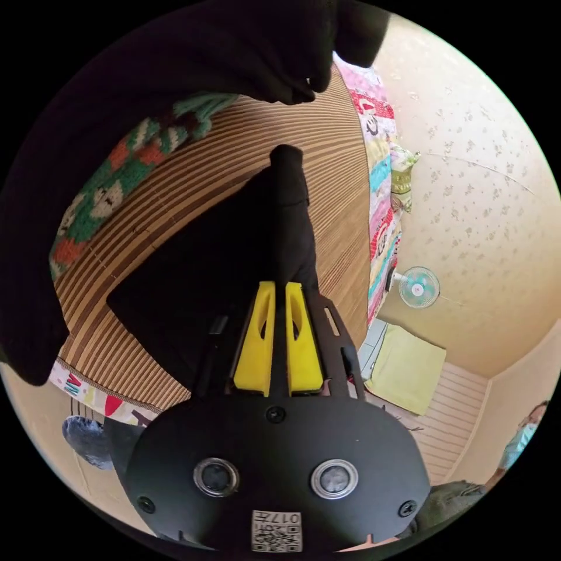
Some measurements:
The distance between the camera and point column 165, row 384 comes out to 180mm.
Looking through the camera, point column 300, row 412 is about 47mm away.
The camera sees point column 371, row 258 at a depth of 724mm.
The range from the camera to point column 406, row 223 is 1050mm.
distance from point column 371, row 258 to point column 165, row 384 is roughly 859mm
Of the two, point column 411, row 292 and point column 180, row 319, the farther is point column 411, row 292.
The picture puts point column 406, row 336 at a depth of 1841mm.
